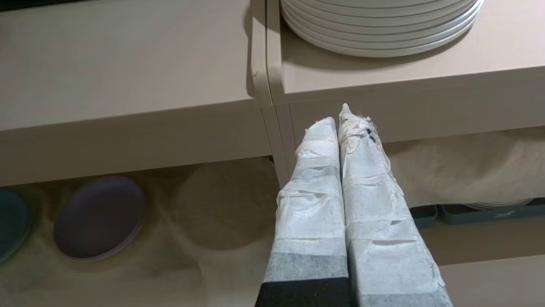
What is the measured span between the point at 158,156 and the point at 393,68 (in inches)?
11.32

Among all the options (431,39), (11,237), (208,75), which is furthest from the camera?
(11,237)

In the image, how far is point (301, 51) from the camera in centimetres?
43.0

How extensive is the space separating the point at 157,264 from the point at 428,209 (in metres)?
0.557

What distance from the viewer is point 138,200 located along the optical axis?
2.751 feet

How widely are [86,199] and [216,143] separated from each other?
0.561m

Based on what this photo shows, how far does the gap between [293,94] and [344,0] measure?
0.104 metres

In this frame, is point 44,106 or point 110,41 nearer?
point 44,106

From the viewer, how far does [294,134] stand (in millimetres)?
440

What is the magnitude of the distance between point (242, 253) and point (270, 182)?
163 millimetres

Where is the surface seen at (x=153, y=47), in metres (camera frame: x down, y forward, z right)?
(-0.130, 0.484, -0.146)

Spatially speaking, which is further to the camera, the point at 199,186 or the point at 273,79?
the point at 199,186

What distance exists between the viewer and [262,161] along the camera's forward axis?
86.7 centimetres

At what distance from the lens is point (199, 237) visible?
78.2 cm

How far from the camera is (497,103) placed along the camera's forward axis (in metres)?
0.404

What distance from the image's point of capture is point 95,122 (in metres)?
0.414

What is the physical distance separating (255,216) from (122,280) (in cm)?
28.6

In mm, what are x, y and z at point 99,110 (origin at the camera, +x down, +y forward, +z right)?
(-45, 416, -181)

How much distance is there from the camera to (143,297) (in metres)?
0.773

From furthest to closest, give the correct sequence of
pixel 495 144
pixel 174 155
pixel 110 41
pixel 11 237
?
pixel 11 237, pixel 495 144, pixel 110 41, pixel 174 155

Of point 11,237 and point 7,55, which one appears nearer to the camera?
point 7,55

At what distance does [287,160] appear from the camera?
0.482 meters

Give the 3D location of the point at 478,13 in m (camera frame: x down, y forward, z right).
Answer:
(-0.167, 0.431, 0.245)
